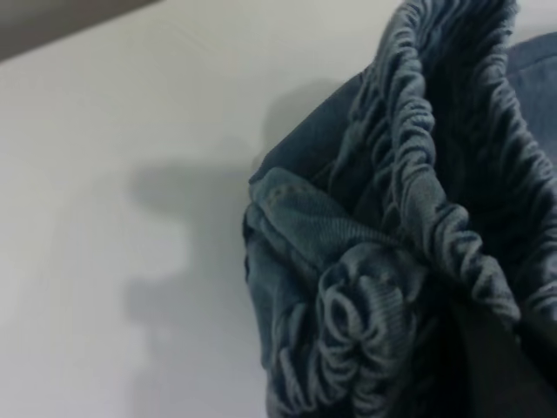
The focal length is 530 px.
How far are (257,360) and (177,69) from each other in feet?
0.638

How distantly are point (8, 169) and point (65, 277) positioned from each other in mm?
74

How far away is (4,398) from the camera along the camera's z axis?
1.043 ft

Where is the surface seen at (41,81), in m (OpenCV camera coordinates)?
(-0.149, -0.082, 0.331)

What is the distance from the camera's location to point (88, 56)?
33.6 cm

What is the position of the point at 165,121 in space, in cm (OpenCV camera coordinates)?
(-7.6, -6.0, 34.2)

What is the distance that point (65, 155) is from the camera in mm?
331

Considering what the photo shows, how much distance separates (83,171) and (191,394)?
15.5 cm

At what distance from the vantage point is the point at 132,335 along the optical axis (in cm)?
33.2

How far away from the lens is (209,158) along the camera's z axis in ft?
1.130

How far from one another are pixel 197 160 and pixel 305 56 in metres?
0.101

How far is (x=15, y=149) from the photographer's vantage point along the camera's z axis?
32.7 cm

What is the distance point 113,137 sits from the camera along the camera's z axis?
1.104 ft

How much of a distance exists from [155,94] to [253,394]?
0.201 metres

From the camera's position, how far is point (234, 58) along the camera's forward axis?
1.150 ft

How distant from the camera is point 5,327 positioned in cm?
32.1

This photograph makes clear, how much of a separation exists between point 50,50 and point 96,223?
0.364 feet

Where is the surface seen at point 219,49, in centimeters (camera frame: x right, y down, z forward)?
(-4.2, -10.8, 34.9)
